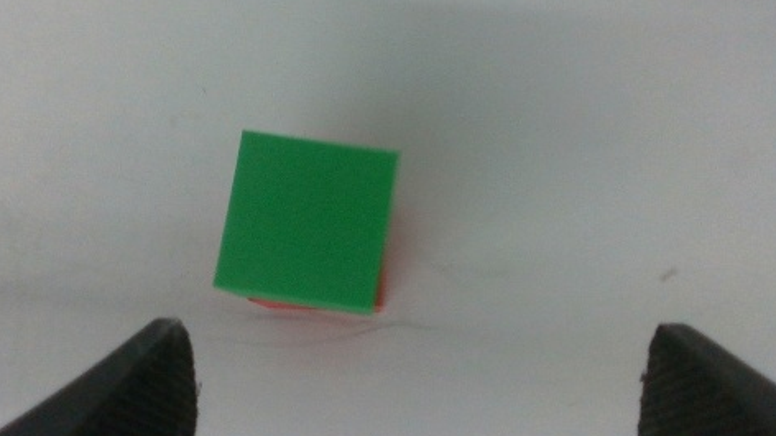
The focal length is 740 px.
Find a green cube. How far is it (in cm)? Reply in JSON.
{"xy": [308, 218], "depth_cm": 24.0}
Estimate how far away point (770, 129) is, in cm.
35.3
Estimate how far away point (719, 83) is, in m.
0.358
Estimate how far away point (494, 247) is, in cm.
34.0
